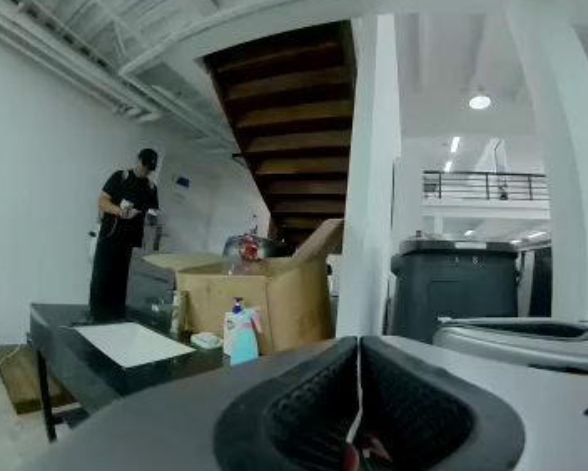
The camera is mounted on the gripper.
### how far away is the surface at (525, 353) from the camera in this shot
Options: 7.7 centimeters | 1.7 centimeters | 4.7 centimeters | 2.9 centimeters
7.7 centimeters

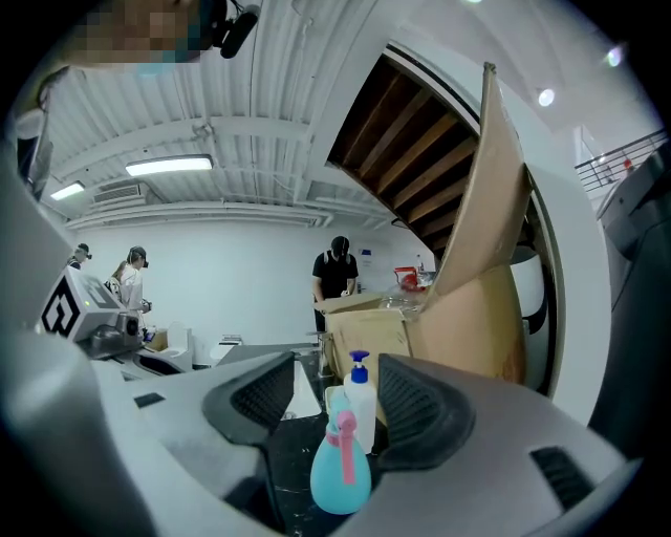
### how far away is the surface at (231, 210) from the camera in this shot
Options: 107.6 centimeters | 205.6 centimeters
205.6 centimeters

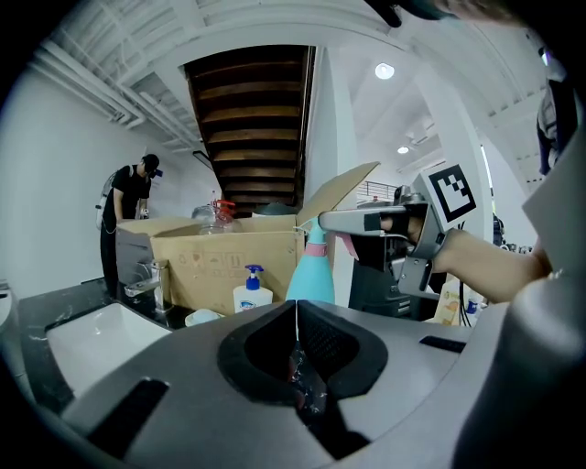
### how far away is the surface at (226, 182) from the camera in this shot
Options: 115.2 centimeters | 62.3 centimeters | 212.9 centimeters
212.9 centimeters

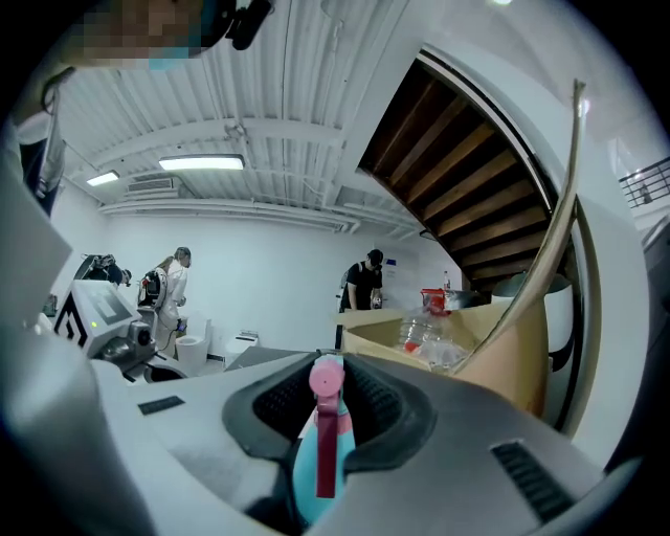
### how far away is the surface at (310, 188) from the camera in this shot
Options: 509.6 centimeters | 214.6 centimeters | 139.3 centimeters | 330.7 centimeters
214.6 centimeters

